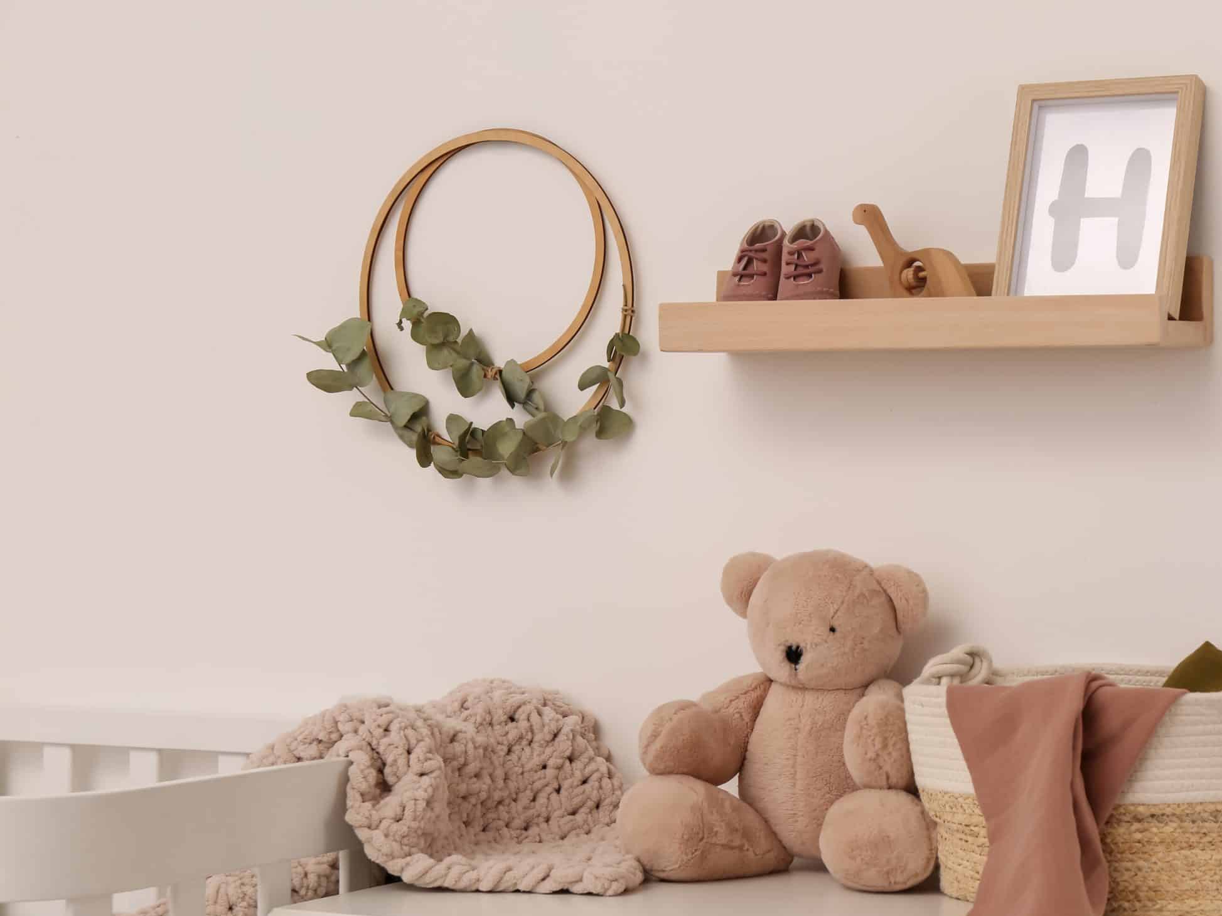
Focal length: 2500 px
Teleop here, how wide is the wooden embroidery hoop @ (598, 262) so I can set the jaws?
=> Approx. 0.9 ft
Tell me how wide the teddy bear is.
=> Approx. 0.8 ft
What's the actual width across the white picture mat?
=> Approx. 0.4 ft
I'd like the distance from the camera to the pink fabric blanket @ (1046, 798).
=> Approx. 6.4 ft
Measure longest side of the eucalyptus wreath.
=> Approx. 1.1 ft
